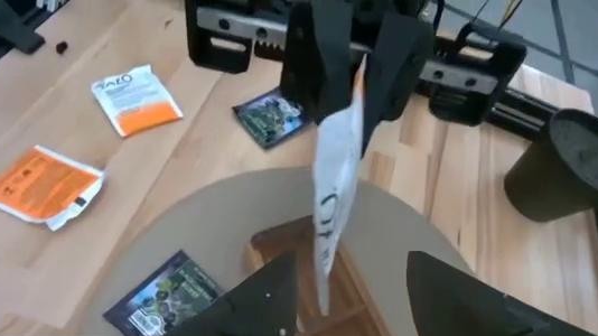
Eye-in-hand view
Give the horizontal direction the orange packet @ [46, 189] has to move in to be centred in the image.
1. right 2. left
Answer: 1
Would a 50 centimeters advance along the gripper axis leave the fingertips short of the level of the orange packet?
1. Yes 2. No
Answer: 2
